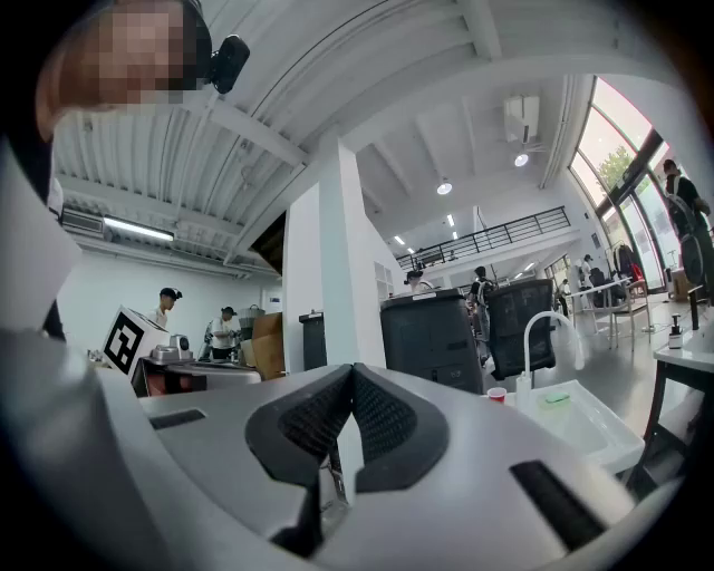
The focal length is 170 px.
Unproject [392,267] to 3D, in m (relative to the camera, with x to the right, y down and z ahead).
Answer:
(0.744, -0.311, 3.491)

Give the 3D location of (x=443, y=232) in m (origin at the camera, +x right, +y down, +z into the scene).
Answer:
(3.436, -1.959, 6.113)

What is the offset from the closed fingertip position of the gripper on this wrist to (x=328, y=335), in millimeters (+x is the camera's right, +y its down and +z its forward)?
(-139, 222, 730)

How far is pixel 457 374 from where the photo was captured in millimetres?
781

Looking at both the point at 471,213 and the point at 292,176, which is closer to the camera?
the point at 292,176

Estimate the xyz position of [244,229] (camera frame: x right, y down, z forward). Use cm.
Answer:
(-168.6, -79.4, 220.6)

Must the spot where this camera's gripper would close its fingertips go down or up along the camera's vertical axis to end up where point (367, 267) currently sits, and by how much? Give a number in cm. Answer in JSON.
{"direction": "up", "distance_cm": 13.9}

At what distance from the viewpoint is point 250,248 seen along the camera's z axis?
2717 millimetres

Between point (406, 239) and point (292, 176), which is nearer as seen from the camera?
point (292, 176)

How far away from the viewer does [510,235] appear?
14.382ft

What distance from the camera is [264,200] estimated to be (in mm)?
1810

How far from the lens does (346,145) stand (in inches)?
47.94

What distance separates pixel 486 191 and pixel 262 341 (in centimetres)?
726.8

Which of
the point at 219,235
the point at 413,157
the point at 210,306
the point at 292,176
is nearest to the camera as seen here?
the point at 292,176

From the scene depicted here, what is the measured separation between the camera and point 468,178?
4.776 metres

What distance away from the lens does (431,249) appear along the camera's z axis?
6281mm

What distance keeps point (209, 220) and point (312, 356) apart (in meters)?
2.536

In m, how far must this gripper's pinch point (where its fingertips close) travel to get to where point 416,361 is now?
0.923

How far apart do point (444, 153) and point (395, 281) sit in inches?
170.51

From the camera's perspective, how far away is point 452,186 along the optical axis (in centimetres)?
507.1

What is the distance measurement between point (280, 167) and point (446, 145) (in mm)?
4846

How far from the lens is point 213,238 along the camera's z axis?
2.518m

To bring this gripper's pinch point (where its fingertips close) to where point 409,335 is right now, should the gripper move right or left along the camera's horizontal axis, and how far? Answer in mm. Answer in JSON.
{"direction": "right", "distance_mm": 310}

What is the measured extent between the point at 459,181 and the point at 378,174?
9.510 feet

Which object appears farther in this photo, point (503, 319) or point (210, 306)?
point (210, 306)

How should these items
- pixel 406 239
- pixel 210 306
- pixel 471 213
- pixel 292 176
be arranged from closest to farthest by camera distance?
pixel 292 176 < pixel 210 306 < pixel 471 213 < pixel 406 239

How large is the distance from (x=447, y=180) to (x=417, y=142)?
1.819 meters
